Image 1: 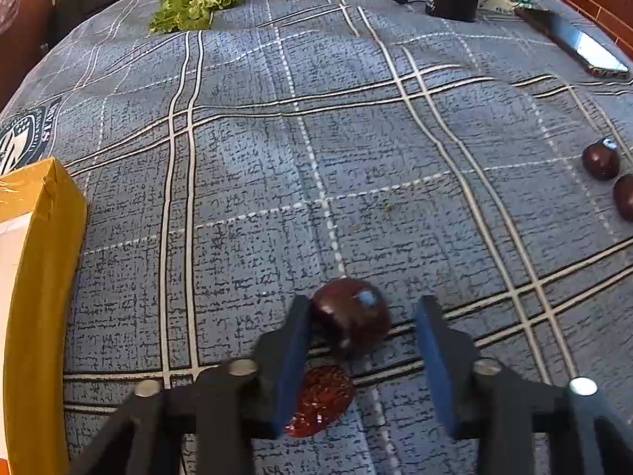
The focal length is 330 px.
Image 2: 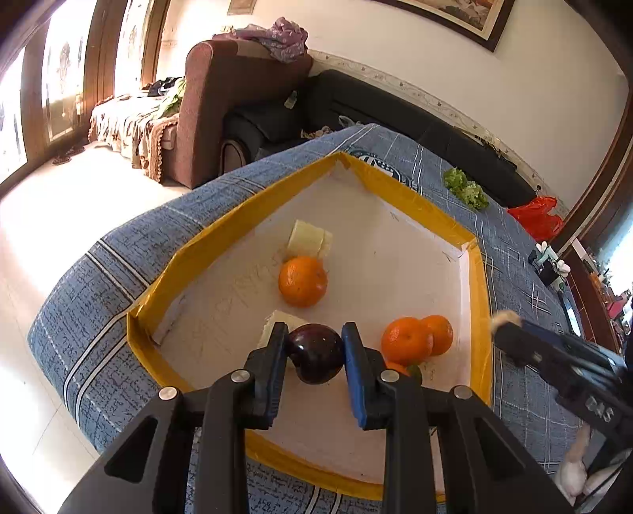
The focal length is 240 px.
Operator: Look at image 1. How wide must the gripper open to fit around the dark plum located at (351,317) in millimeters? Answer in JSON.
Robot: {"answer_mm": 27}
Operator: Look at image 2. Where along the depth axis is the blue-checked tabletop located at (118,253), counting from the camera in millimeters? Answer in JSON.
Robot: {"answer_mm": 140}
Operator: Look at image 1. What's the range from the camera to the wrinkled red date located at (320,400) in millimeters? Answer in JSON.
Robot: {"answer_mm": 95}
